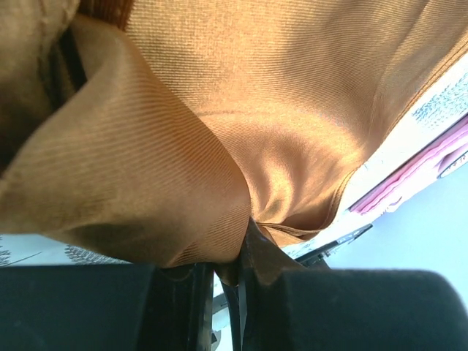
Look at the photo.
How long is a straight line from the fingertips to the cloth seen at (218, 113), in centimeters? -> 6.4 cm
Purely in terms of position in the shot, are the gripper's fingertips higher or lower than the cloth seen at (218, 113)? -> lower
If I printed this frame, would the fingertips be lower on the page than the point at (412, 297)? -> no
